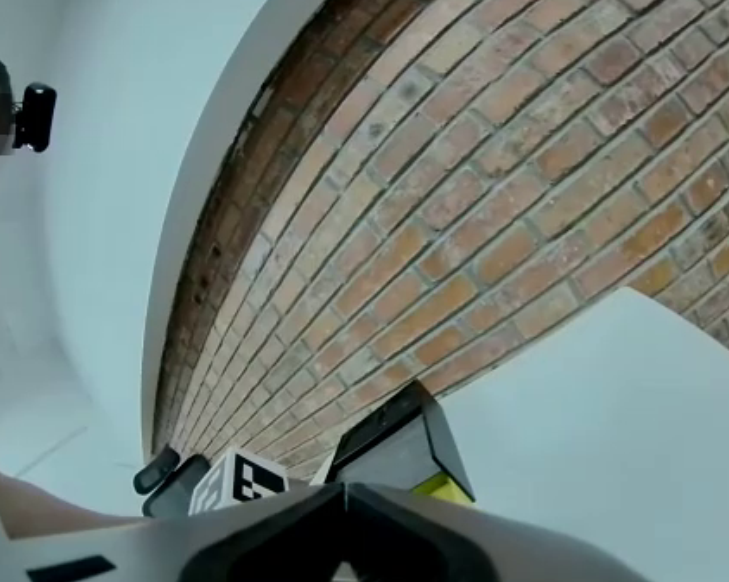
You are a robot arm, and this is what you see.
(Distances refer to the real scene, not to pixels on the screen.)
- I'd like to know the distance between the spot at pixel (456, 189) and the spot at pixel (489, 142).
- 3.4 inches
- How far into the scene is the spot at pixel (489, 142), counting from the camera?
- 14.3 inches
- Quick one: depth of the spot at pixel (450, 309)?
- 17.5 inches
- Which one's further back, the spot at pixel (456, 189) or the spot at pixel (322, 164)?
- The spot at pixel (322, 164)
